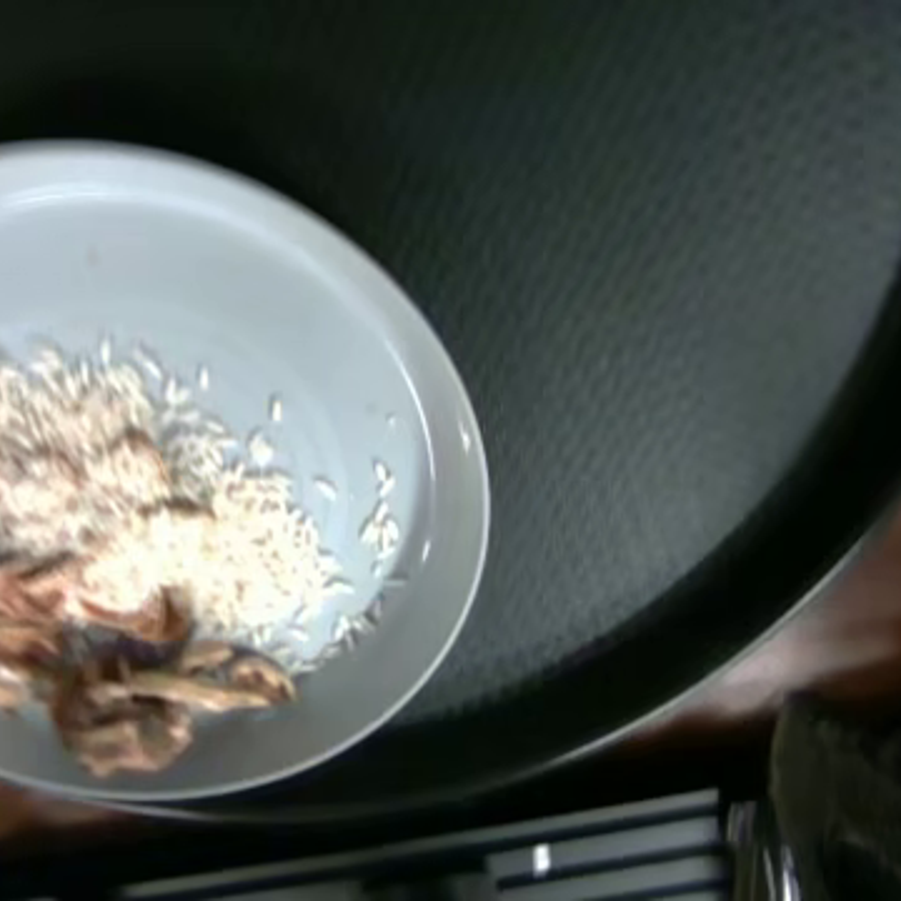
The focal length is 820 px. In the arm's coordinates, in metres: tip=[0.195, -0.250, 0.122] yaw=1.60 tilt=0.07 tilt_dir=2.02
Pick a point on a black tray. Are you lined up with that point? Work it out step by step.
Black tray: pixel (697, 201)
Where the gripper would land: (350, 385)
Offset right in the picture ≈ 0.085 m
Offset up in the picture ≈ 0.045 m
Picture right, in the arm's axes = (cos(yaw), sin(yaw)) = (cos(1.60), sin(1.60)) = (-0.029, 1.000)
Picture up, in the arm's axes = (-sin(yaw), cos(yaw)) = (-1.000, -0.029)
Move = offset right · picture right + offset up · picture up = 0.085 · (-0.029, 1.000) + 0.045 · (-1.000, -0.029) = (-0.047, 0.084) m
Goal = tip + move = (0.195, -0.250) + (-0.047, 0.084) = (0.148, -0.166) m
Length of the move = √((-0.047)² + 0.084²) = 0.096 m
Lined up (within 0.02 m)? 0.096 ≥ 0.02, so no
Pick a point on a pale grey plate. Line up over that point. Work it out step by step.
Pale grey plate: pixel (28, 246)
Where the gripper would land: (350, 385)
Offset right in the picture ≈ -0.076 m
Offset up in the picture ≈ 0.034 m
Picture right, in the arm's axes = (cos(yaw), sin(yaw)) = (cos(1.60), sin(1.60)) = (-0.029, 1.000)
Picture up, in the arm's axes = (-sin(yaw), cos(yaw)) = (-1.000, -0.029)
Move = offset right · picture right + offset up · picture up = -0.076 · (-0.029, 1.000) + 0.034 · (-1.000, -0.029) = (-0.032, -0.077) m
Goal = tip + move = (0.195, -0.250) + (-0.032, -0.077) = (0.163, -0.327) m
Length of the move = √((-0.032)² + (-0.077)²) = 0.083 m
Lined up already (within 0.02 m)? 0.083 ≥ 0.02, so no
